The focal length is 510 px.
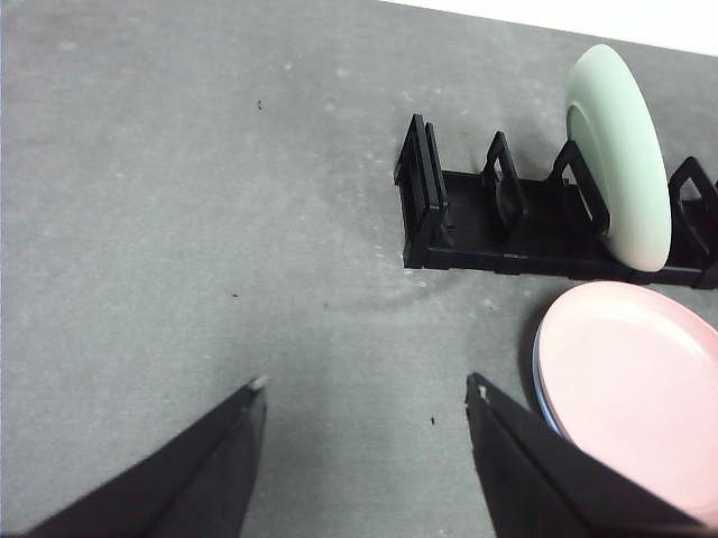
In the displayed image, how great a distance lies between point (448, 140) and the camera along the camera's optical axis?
0.573m

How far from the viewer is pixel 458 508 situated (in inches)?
13.34

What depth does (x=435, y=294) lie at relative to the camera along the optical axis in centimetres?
44.0

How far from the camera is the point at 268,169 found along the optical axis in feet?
1.615

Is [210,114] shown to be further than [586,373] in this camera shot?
Yes

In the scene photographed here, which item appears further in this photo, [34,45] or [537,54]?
[537,54]

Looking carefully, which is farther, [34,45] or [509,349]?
[34,45]

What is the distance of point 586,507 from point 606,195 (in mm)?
394

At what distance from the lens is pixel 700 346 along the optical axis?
1.457 ft

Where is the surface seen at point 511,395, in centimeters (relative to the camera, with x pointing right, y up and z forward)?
(11.2, -9.8, 39.8)

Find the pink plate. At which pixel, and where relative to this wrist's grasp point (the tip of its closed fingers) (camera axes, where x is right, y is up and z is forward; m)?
[634, 392], offset (0.216, -0.071, 0.294)

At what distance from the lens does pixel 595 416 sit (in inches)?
15.63

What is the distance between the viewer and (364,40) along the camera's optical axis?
66.4 centimetres

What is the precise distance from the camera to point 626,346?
0.442 m

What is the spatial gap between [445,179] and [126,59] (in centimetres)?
36.7

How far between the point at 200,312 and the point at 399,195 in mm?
225

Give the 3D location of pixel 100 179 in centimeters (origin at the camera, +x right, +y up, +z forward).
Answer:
(-23.3, 7.8, 44.6)

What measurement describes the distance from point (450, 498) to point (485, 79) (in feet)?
1.720
